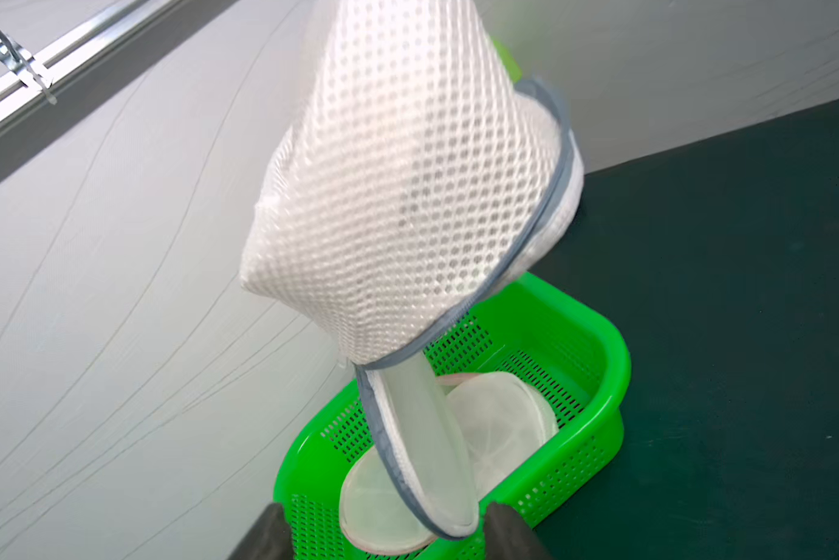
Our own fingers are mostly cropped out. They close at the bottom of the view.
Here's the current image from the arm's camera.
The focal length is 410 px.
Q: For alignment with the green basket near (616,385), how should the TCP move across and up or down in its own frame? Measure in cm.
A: right: 15.7 / down: 9.1
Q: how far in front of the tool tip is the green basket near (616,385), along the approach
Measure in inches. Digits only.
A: 6.4
